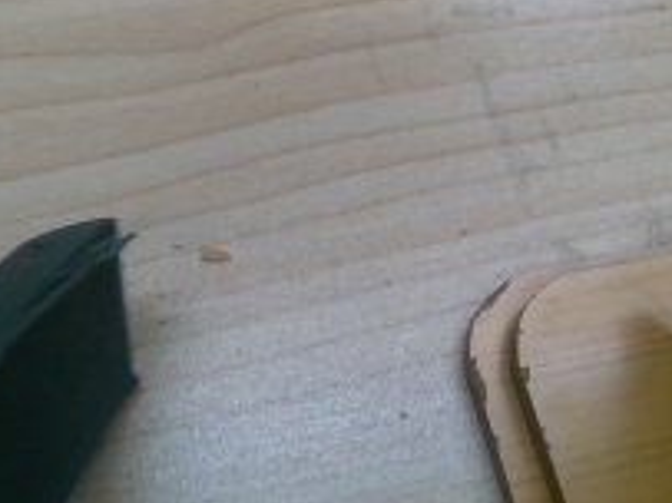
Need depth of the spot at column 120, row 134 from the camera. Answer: Approximately 12.0 cm
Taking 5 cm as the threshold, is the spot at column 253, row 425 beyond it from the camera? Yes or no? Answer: Yes
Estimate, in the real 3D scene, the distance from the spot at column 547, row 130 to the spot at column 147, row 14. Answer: Approximately 7.7 cm
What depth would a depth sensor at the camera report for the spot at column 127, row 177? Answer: Approximately 11.7 cm
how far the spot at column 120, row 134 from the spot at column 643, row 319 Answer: Approximately 8.8 cm
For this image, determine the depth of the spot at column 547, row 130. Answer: Approximately 12.7 cm
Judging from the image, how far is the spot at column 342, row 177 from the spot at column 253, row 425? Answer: Approximately 4.3 cm
